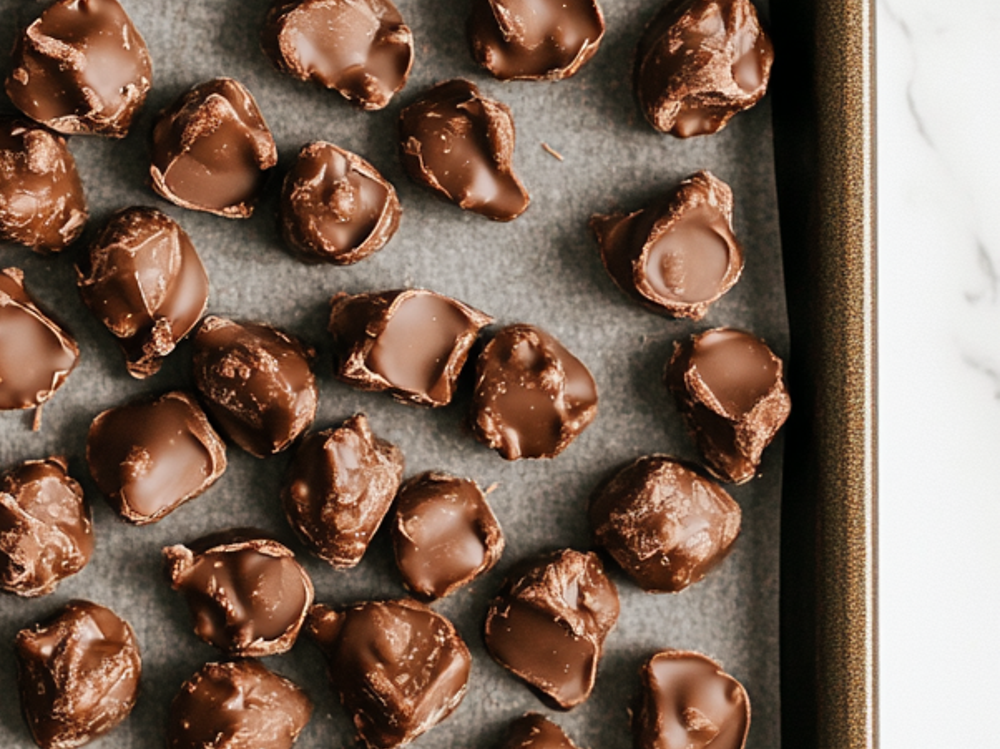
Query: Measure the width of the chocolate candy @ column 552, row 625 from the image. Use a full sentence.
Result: Width-wise, the chocolate candy @ column 552, row 625 comes in at 2.6 centimeters.
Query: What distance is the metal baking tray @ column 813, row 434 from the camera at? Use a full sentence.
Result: The camera depth at the metal baking tray @ column 813, row 434 is 48.6 centimeters.
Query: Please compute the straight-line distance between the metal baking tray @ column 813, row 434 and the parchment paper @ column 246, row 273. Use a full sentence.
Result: The segment joining the metal baking tray @ column 813, row 434 and the parchment paper @ column 246, row 273 has a length of 12.4 centimeters.
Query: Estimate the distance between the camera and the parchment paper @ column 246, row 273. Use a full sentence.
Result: The parchment paper @ column 246, row 273 lies at roughly 49.5 centimeters from the camera.
